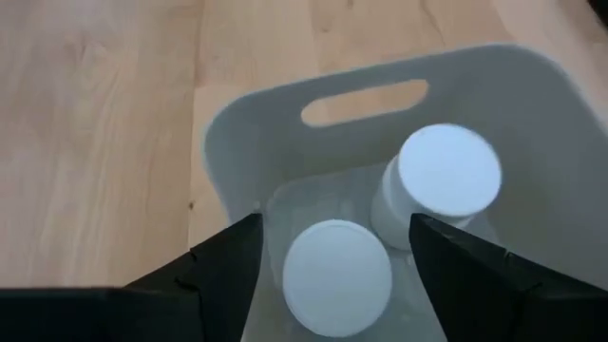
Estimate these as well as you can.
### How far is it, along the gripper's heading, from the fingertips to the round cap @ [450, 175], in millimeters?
8 mm

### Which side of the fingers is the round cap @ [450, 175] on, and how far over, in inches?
right by 1.7 in

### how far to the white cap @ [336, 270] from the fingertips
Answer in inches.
0.7 in

